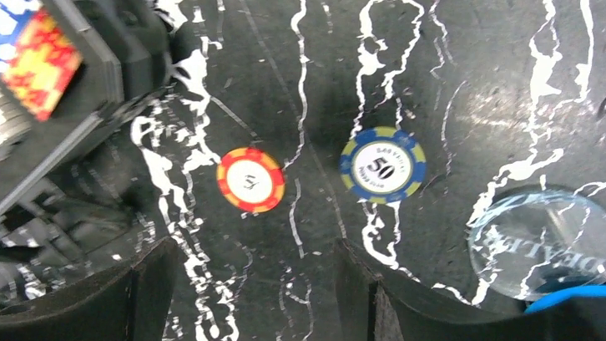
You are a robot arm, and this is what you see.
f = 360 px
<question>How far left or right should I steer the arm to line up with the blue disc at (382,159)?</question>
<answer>0.061 m to the right.</answer>
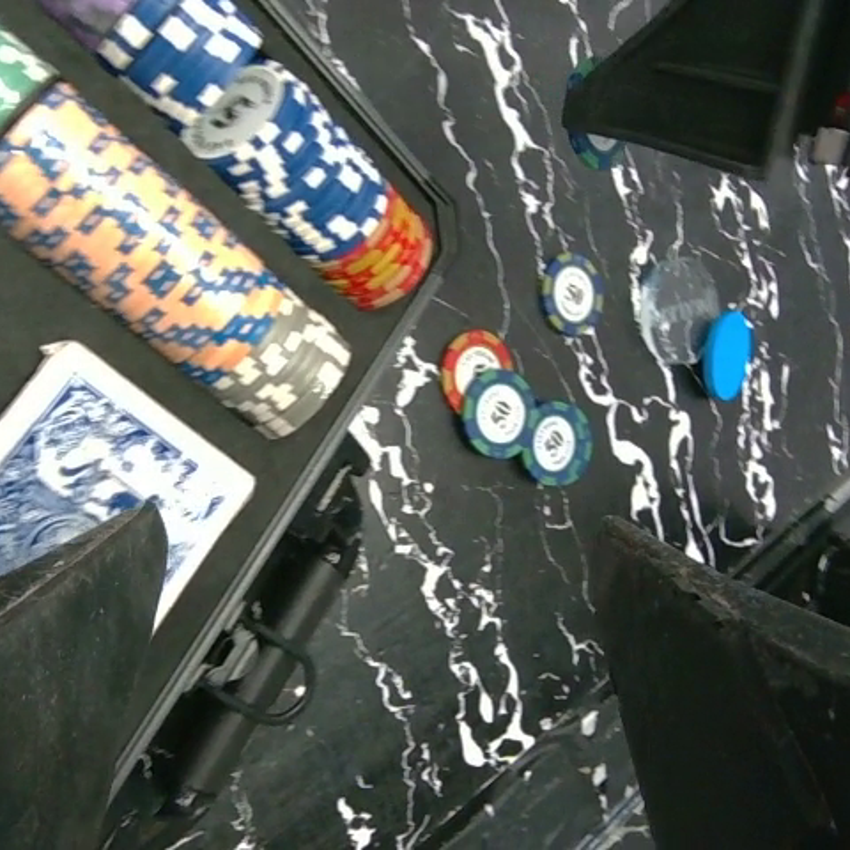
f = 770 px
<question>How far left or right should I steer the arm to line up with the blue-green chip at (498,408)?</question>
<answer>0.054 m to the right.</answer>
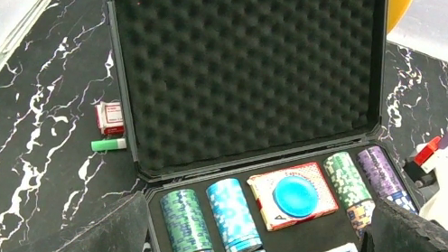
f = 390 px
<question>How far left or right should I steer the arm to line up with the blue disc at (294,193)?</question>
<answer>0.038 m to the right.</answer>
